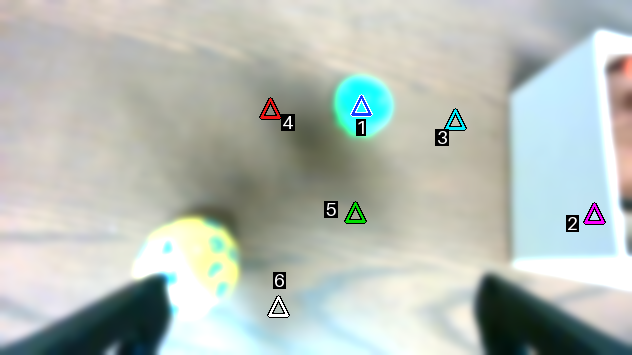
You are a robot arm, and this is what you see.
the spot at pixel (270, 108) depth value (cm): 30.4
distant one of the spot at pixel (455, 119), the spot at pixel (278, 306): spot at pixel (455, 119)
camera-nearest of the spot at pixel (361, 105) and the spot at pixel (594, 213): spot at pixel (594, 213)
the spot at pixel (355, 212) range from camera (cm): 28.9
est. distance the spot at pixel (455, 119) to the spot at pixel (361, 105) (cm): 11.4
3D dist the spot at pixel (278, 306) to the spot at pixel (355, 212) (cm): 10.4
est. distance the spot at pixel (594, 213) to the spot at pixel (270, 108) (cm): 26.9
